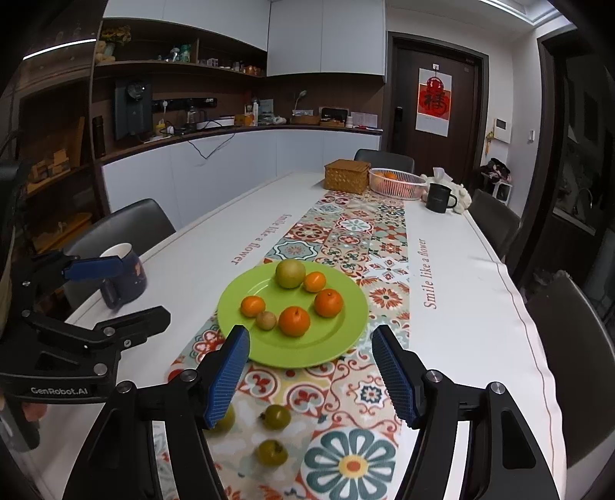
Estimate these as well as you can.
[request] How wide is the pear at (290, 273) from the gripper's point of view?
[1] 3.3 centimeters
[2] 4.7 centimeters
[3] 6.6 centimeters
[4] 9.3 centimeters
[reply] [2]
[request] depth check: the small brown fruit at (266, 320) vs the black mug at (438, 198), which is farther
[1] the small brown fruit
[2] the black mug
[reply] [2]
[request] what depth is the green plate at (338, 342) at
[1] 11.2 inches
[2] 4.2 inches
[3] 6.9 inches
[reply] [1]
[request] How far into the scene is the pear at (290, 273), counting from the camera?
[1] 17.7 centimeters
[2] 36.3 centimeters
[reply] [2]
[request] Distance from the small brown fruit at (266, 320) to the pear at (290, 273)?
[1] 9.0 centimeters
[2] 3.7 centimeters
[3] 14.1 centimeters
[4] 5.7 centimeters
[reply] [1]
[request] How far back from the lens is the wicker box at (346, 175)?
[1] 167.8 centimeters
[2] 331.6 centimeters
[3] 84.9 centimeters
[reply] [3]
